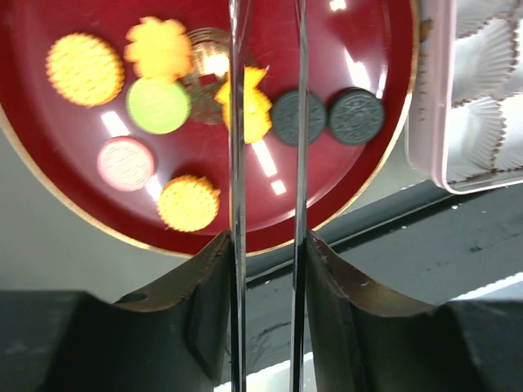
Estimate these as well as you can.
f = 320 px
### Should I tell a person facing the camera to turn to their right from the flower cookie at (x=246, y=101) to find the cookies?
yes

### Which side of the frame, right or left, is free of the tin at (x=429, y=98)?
left

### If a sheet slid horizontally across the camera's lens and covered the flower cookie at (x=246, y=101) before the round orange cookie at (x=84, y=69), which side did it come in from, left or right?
right

